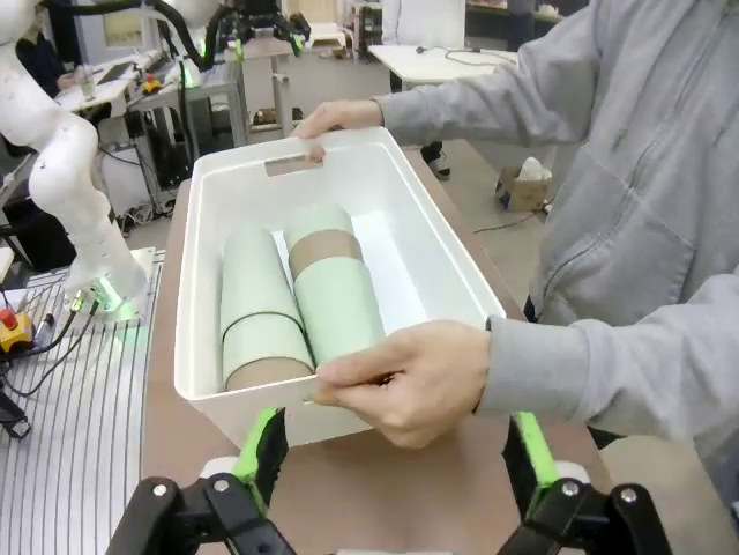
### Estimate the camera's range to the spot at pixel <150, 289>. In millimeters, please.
877 millimeters

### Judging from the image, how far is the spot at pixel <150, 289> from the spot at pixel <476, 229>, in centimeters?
182.9 centimeters

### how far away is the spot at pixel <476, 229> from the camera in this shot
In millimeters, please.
2289 millimeters

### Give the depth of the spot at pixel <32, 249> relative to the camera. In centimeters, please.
180.0 centimeters

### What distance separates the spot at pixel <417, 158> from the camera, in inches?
40.2 inches

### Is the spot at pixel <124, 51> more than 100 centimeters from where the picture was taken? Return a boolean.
True

